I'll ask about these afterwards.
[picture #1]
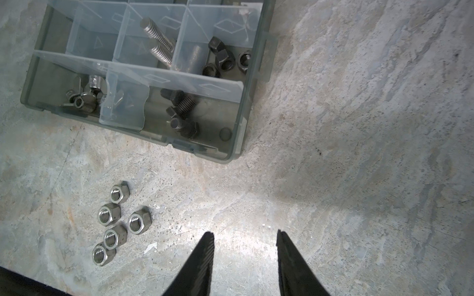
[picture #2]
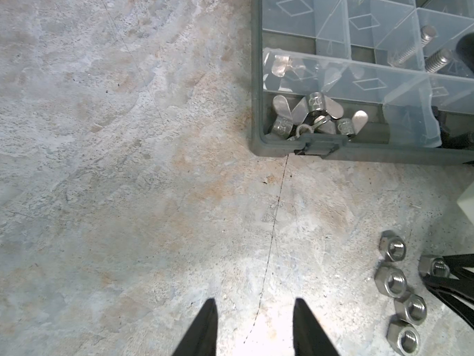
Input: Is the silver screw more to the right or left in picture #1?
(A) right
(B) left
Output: B
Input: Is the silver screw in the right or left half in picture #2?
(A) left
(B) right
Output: B
